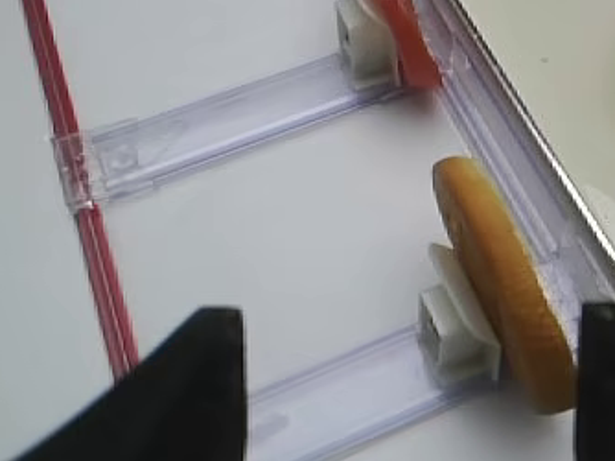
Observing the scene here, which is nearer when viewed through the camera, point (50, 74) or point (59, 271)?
point (59, 271)

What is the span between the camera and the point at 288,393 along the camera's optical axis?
34.7 centimetres

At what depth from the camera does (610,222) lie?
0.362 m

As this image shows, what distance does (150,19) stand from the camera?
1.470ft

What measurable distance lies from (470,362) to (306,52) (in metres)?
0.178

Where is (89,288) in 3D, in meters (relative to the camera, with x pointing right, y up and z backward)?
(-0.087, -0.023, -0.380)

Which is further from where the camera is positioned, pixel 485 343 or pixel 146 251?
pixel 146 251

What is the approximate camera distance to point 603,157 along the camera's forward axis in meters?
0.375

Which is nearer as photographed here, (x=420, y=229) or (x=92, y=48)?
(x=420, y=229)

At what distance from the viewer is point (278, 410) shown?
0.344 metres

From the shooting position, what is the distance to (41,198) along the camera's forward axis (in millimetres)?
405

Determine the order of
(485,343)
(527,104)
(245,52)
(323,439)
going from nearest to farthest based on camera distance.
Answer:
(485,343) → (323,439) → (527,104) → (245,52)

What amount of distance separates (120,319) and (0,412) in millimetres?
53

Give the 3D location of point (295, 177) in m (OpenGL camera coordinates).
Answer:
(-0.005, 0.023, -0.393)

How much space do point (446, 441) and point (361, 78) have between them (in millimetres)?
165

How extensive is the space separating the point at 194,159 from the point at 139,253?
49mm

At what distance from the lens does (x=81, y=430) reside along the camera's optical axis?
0.293ft

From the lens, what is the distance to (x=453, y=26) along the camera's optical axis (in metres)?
0.405

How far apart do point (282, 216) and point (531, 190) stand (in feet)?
0.345

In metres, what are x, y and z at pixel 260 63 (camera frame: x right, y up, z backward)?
(-0.022, 0.079, -0.426)

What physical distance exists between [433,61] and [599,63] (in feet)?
0.277

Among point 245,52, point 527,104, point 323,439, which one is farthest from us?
point 245,52

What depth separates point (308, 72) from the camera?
0.420 meters
